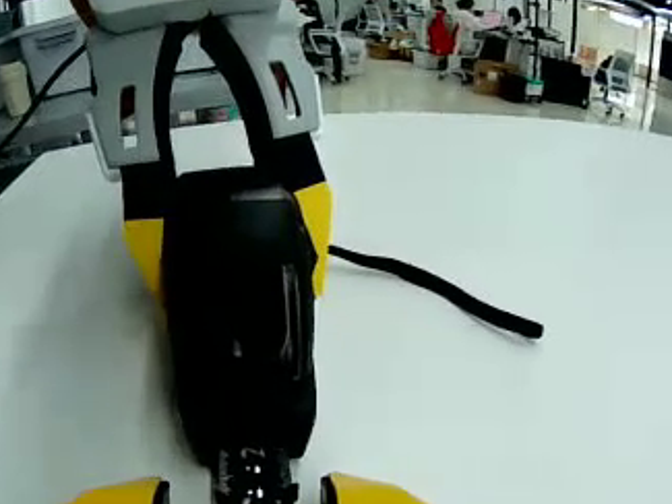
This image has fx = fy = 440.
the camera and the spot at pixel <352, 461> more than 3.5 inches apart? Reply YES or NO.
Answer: YES.
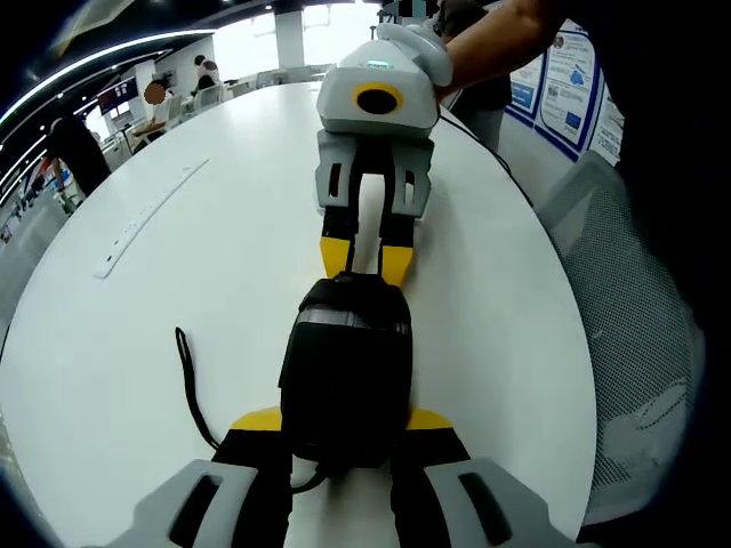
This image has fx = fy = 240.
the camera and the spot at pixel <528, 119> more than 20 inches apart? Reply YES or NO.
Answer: YES.
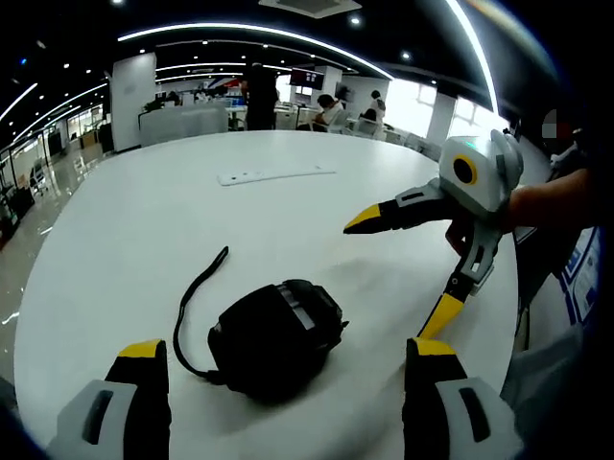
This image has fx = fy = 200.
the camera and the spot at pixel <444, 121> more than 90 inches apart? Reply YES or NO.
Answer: YES.
